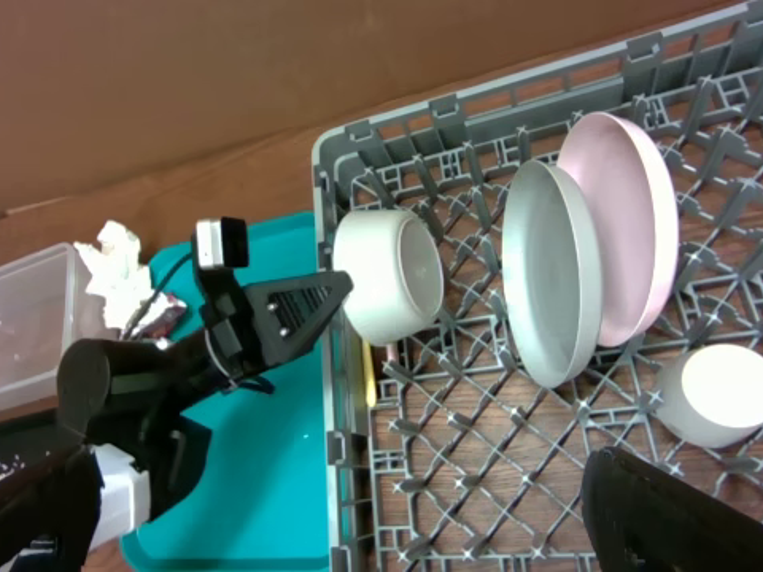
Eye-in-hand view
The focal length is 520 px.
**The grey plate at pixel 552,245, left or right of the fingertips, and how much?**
right: 17.5 centimetres

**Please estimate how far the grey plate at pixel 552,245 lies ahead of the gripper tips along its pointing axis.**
33.5 centimetres

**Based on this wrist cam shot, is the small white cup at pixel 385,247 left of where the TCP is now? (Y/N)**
N

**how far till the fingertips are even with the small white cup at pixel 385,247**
30.0 centimetres

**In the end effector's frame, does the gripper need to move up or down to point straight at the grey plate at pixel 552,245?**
down

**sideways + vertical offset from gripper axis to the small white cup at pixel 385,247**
right: 3.2 centimetres / down: 6.8 centimetres

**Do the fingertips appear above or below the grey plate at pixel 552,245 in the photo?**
below

